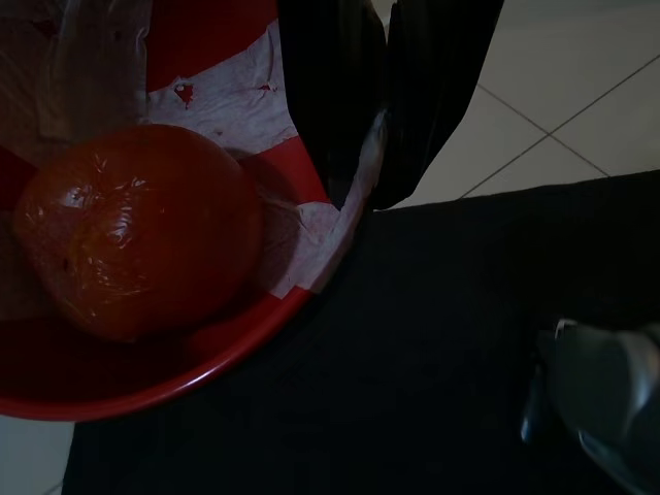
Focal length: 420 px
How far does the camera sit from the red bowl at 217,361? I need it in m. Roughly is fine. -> 0.08
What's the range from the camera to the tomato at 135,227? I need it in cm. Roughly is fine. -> 10
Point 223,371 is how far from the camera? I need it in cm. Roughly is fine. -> 8
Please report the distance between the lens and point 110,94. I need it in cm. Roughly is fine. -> 16
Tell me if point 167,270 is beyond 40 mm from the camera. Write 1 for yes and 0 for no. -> 1
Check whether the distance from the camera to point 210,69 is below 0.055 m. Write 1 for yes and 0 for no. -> 0
